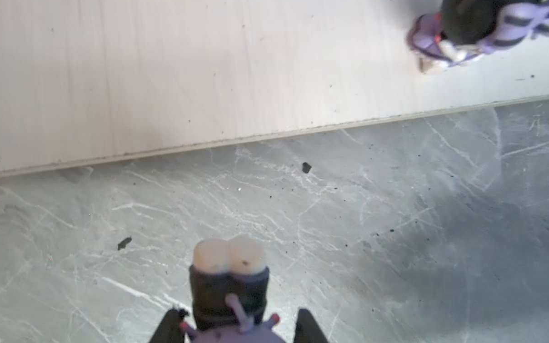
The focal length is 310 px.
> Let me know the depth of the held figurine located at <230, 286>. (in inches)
about 3.3 in
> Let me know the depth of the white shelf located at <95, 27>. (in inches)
about 5.2 in
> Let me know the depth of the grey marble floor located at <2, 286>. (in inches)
about 7.0 in
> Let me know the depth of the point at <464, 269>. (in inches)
about 9.7 in
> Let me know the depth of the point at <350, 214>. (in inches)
about 8.9 in
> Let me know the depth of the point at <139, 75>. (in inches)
about 5.3 in
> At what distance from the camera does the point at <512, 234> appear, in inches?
about 10.0 in
